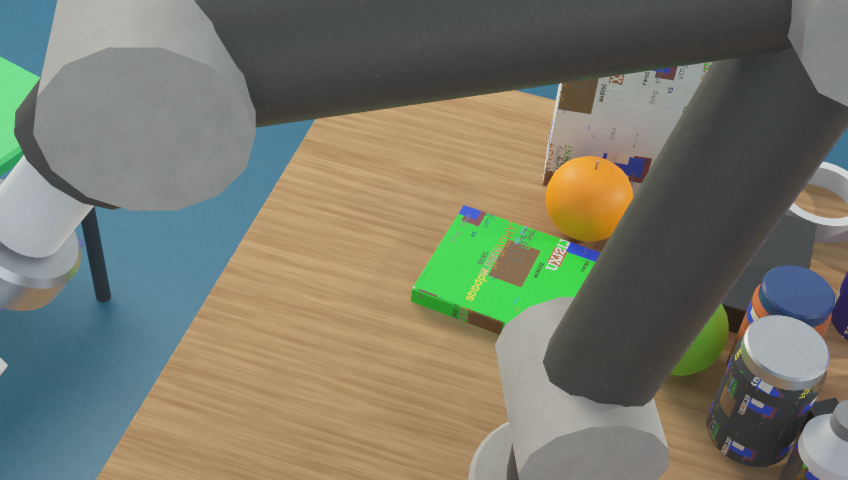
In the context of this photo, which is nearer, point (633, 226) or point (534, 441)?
point (633, 226)

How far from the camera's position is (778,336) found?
89.6 cm

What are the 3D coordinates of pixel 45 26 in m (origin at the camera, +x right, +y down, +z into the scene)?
(-0.902, -0.509, 2.772)

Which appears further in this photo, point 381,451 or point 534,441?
point 381,451

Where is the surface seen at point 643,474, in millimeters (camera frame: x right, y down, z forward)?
(148, 159, 786)

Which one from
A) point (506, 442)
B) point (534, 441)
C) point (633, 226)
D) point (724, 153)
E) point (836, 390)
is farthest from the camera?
point (836, 390)

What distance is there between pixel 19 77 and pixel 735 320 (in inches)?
52.13

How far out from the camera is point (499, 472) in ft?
2.920

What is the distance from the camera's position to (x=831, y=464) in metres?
0.854

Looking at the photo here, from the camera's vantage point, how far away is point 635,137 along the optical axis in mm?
1113

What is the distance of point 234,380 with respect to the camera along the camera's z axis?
3.207 feet

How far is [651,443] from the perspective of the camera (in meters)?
0.760

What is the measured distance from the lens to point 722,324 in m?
0.975

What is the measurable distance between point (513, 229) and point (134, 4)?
24.22 inches

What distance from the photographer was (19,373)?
2054mm

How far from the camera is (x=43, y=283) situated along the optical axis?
64.0 centimetres

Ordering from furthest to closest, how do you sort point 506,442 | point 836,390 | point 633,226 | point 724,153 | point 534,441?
point 836,390, point 506,442, point 534,441, point 633,226, point 724,153

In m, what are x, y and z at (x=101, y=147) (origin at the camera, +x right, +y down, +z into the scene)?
(-0.153, -0.044, 0.553)

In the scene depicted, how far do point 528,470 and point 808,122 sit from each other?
30.4 cm

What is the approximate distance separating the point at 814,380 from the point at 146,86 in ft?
1.874

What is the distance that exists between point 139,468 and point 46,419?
1.166 meters

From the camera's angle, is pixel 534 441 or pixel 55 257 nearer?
pixel 55 257

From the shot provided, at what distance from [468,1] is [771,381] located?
46.6 centimetres
